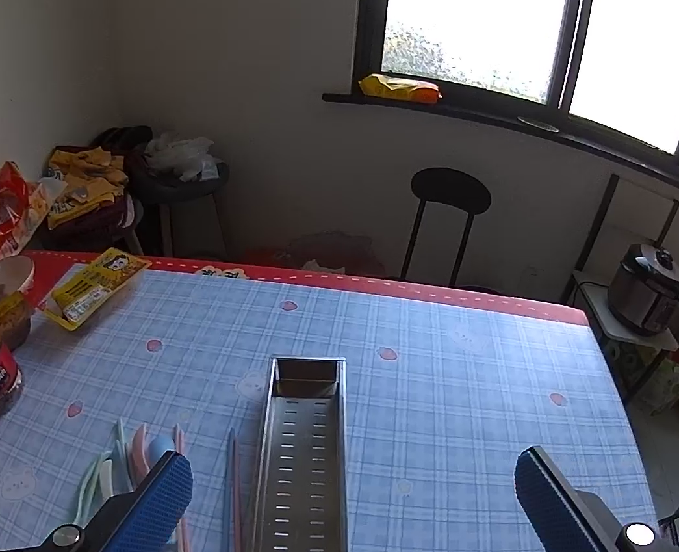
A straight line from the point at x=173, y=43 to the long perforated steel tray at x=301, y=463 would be 134.4 centimetres long.
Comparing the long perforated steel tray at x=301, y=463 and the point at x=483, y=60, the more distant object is the point at x=483, y=60.
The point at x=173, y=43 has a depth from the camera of 111.7 centimetres.
